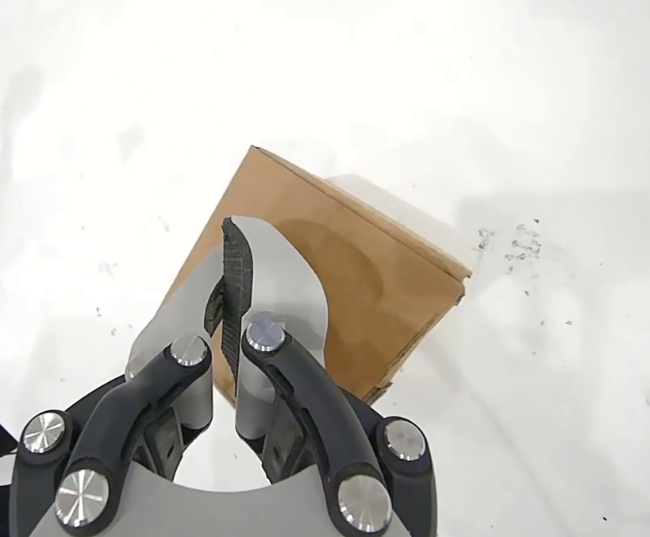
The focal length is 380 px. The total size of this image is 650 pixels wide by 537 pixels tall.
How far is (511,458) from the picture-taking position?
0.184 m

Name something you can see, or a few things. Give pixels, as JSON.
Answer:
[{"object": "carton", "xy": [379, 283]}]

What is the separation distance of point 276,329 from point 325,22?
0.594 feet

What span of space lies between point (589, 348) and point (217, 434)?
0.640 feet

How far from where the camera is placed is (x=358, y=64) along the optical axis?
192 millimetres

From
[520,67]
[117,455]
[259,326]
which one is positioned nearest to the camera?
[117,455]

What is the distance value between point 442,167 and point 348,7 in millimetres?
97

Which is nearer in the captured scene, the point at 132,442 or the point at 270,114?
the point at 132,442

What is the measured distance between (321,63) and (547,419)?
19.6 centimetres

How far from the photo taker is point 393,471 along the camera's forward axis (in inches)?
2.87

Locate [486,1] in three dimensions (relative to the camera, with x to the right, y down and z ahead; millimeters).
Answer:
(72, -118, 173)

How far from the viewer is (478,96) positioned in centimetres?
17.8

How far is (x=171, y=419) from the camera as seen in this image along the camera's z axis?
77 millimetres

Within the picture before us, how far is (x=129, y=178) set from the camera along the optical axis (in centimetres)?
24.0

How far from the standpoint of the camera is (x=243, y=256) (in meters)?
0.102

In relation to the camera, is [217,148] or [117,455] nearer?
[117,455]

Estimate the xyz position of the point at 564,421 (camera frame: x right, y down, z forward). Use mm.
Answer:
(97, 63, 177)

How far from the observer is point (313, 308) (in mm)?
91
